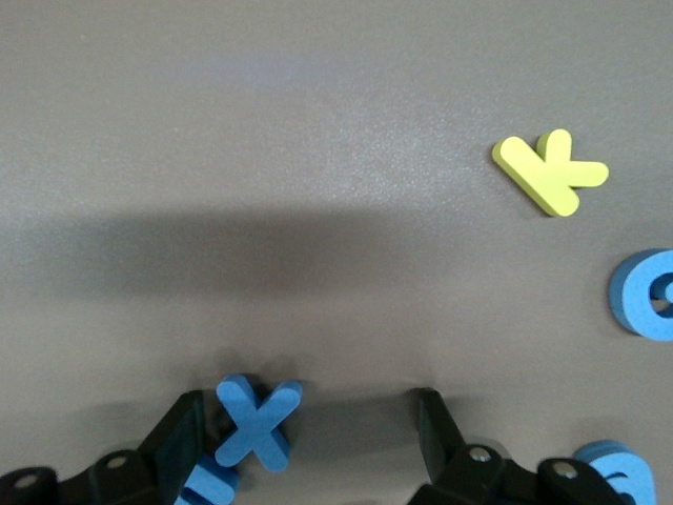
How far do the arm's fingertips sit from the blue round letter seen at 646,294 (m)? Tell me briefly.
Around 0.127 m to the blue round letter seen at 646,294.
